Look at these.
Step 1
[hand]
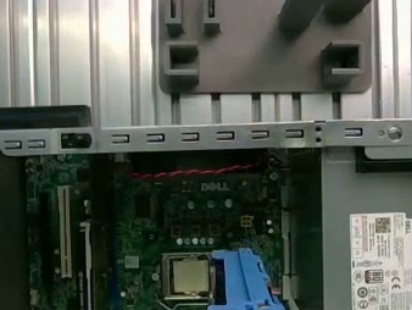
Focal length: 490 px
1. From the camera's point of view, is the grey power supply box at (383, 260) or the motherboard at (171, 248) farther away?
motherboard
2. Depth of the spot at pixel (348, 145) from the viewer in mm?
306
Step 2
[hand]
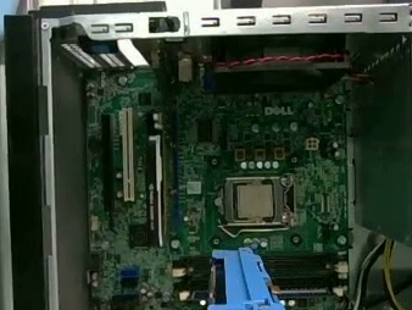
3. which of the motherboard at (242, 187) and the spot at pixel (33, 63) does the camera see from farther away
motherboard at (242, 187)
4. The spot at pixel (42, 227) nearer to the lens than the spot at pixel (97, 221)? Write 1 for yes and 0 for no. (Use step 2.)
1
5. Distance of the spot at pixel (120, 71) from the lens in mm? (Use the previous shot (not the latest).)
478
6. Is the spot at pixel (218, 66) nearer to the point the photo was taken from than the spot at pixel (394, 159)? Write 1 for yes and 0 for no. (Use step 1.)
0
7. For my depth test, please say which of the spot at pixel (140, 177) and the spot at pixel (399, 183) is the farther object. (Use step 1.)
spot at pixel (140, 177)
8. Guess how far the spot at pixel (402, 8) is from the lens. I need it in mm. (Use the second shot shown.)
298
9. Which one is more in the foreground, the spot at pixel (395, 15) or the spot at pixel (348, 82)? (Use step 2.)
spot at pixel (395, 15)
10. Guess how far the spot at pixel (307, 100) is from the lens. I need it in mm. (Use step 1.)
476
